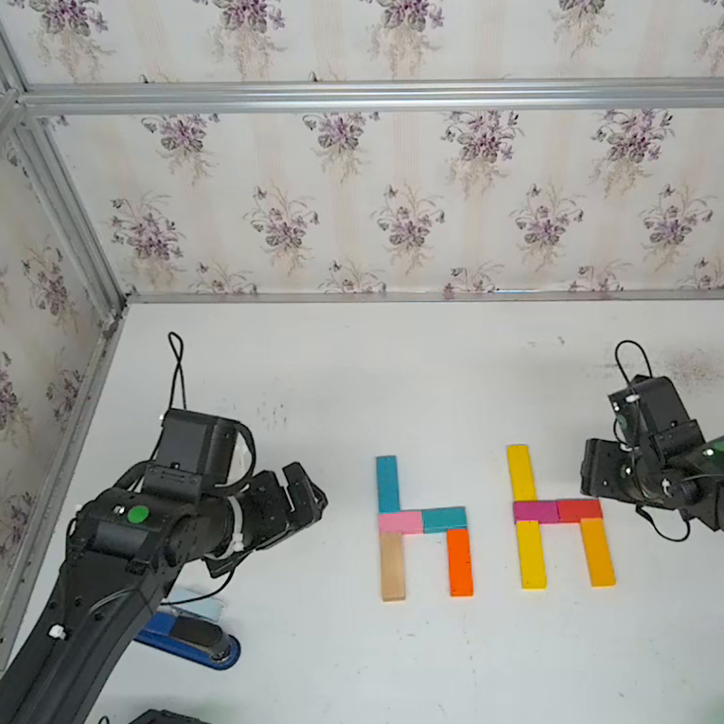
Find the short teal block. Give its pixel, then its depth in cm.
(433, 520), 94.3 cm
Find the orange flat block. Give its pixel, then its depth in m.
(458, 543), 0.925 m
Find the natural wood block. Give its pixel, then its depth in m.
(392, 556), 0.915 m
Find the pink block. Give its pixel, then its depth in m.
(411, 522), 0.940 m
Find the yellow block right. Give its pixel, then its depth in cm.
(532, 564), 91.7 cm
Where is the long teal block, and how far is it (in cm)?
(387, 468), 99.9 cm
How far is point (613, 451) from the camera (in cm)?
78.7
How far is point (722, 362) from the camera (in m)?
1.148
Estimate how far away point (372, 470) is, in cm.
100.7
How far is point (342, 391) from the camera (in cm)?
109.3
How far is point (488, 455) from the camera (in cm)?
102.3
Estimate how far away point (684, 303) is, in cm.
125.6
